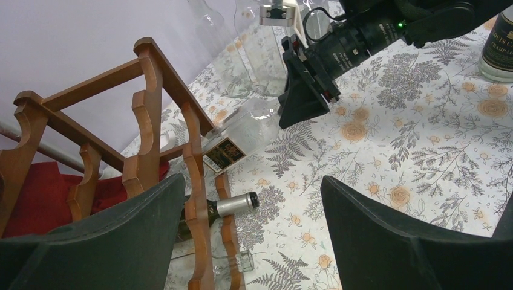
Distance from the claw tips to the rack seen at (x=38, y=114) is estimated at 16.4 inches.
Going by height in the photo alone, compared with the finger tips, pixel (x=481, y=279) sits lower.
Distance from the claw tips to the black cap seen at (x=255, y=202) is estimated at 11.6 inches.
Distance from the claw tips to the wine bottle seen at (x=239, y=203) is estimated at 11.6 inches.
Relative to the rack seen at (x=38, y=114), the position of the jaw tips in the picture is lower.
